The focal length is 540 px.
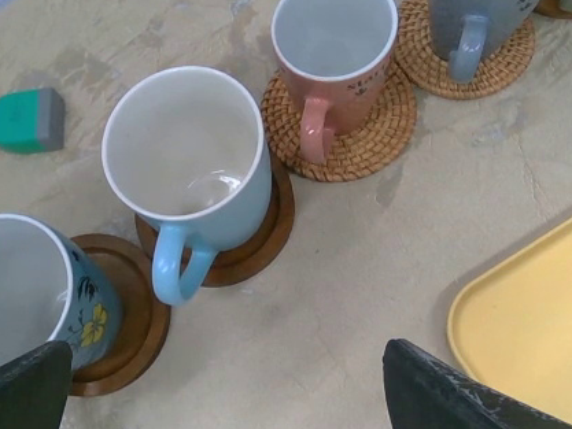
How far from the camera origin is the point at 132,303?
343 millimetres

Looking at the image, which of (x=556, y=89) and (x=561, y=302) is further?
(x=556, y=89)

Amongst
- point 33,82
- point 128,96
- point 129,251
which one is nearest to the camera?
point 128,96

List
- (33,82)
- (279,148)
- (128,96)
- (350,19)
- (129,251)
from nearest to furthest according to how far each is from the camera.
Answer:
1. (128,96)
2. (350,19)
3. (129,251)
4. (279,148)
5. (33,82)

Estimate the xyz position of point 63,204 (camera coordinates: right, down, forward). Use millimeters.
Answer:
(-162, -7, 382)

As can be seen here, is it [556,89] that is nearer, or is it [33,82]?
[556,89]

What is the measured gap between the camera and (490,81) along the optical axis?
14.93 inches

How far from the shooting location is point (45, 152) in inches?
15.64

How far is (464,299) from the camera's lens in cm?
33.0

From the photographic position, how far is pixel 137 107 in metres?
0.278

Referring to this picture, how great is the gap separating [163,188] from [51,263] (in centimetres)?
8.1

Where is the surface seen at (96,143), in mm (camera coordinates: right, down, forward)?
(-142, -53, 397)

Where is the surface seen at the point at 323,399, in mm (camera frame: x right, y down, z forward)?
(23, 114, 323)

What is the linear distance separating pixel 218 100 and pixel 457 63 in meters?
0.138

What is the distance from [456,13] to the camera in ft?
1.065

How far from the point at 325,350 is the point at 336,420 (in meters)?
0.043

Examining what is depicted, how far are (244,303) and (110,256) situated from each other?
0.318 ft

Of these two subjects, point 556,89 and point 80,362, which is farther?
point 556,89

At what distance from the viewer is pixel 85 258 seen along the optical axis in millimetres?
273

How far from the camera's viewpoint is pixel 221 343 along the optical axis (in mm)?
339

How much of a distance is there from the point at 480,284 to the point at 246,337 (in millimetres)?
150

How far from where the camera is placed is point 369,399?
321 mm

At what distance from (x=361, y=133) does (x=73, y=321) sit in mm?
225
